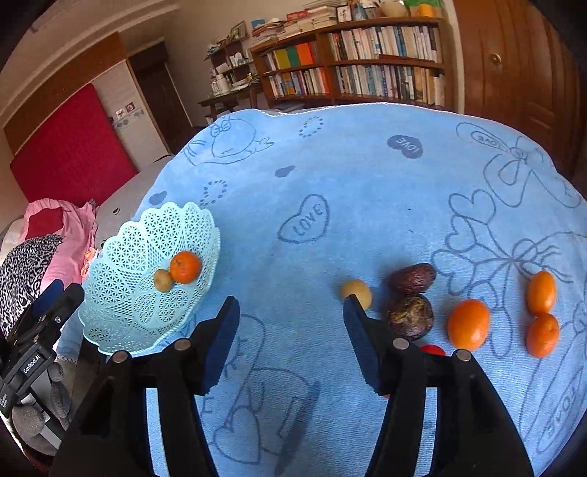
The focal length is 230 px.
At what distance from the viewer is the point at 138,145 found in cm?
267.1

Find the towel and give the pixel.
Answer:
[367, 183]

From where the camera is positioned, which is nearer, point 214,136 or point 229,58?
point 214,136

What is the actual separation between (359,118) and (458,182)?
25.7 centimetres

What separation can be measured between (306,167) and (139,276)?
0.304 metres

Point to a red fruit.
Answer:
(433, 349)

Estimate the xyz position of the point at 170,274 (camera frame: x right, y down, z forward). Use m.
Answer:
(-0.143, 0.039, 0.239)

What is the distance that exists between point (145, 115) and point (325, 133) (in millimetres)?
3646

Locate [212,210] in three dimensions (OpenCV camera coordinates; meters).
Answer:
(-0.121, -0.049, 0.333)

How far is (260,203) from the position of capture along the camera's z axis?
1.035 ft

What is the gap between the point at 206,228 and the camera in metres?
0.260

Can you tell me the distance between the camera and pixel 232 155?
0.427 meters

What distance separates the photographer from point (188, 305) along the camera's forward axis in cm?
23.1

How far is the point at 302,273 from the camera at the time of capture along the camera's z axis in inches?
8.85

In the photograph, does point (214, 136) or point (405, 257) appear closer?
point (405, 257)

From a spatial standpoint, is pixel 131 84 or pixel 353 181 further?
pixel 131 84

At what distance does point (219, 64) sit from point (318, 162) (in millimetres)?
2930

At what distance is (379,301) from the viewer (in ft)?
0.601

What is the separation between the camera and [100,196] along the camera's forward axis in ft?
7.389

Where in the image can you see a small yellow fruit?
(356, 291)
